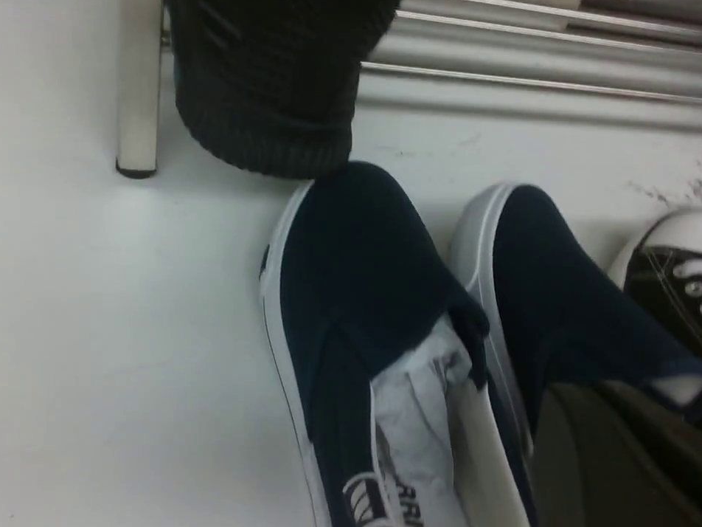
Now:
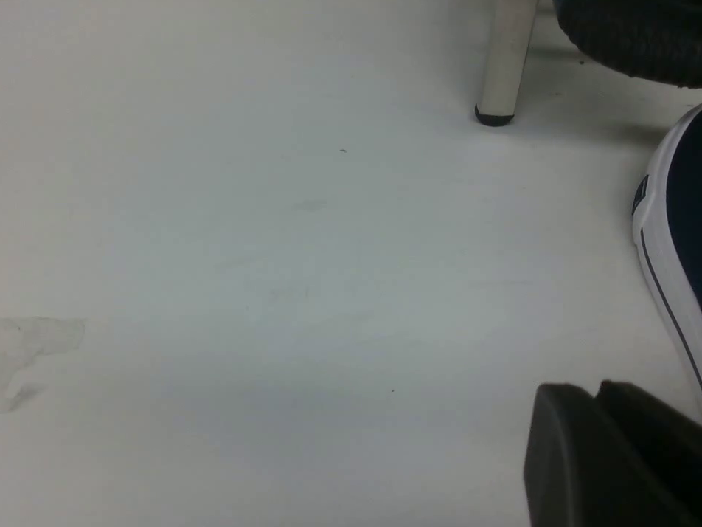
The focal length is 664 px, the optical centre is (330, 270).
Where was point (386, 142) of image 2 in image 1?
[16, 203]
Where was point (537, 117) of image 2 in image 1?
[182, 167]
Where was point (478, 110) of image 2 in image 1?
[119, 164]
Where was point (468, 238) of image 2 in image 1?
[101, 319]
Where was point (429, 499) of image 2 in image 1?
out of view
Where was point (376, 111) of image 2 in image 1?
[6, 162]
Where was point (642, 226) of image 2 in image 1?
[264, 295]
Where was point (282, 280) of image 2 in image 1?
out of view
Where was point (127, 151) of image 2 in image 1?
out of view
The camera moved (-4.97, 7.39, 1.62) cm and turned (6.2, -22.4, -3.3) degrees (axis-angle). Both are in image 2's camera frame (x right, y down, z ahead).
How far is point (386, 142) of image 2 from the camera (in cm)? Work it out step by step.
Same point in image 1: (16, 203)
Lens distortion: small
Corrected for the turn = (16, 203) rotated by (-6.2, 22.4, 3.3) degrees = (299, 270)
Disparity in y = 270 − 142 = 128 px
Pixels from centre = 270 − 270 = 0 px
Depth = (focal length × move down − pixels from centre × move ahead) / disparity = (664 × 7.39 − 0 × 1.62) / 128 = (4906.96 − 0) / 128 = 4906.96 / 128 = 38.3 cm
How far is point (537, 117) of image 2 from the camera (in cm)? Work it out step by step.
Same point in image 1: (182, 167)
Lens distortion: small
Corrected for the turn = (182, 167) rotated by (-6.2, 22.4, 3.3) degrees = (449, 240)
Disparity in y = 240 − 117 = 123 px
Pixels from centre = 240 − 270 = -30 px
Depth = (focal length × move down − pixels from centre × move ahead) / disparity = (664 × 7.39 − (-30) × 1.62) / 123 = (4906.96 − (-48.6)) / 123 = 4955.56 / 123 = 40.3 cm
